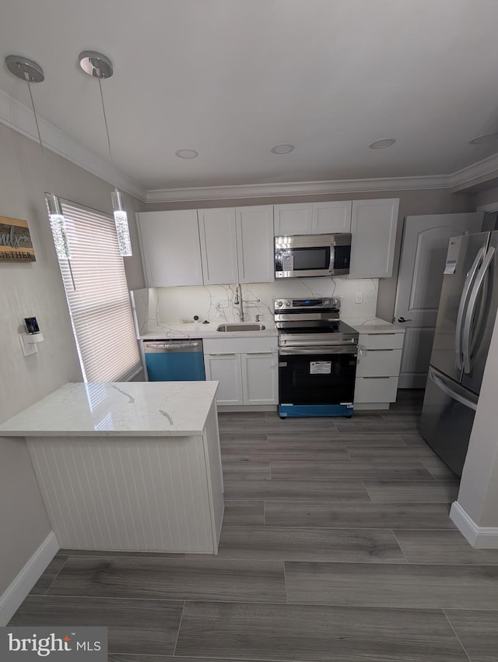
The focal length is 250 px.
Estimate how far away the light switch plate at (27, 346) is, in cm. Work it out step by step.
Edges: (24, 333), (30, 355)
Actual size ~ 12.7 cm
Apparent size = sqrt((30 - 24)**2 + (355 - 333)**2) = 23 px
Depth = focal length * actual size / apparent size = 250 * 12.7 / 23 = 138.0 cm
